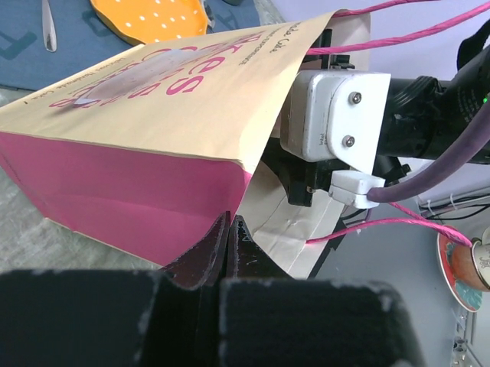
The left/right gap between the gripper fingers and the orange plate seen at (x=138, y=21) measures six inches to the left.
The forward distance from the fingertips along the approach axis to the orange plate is sixteen inches.
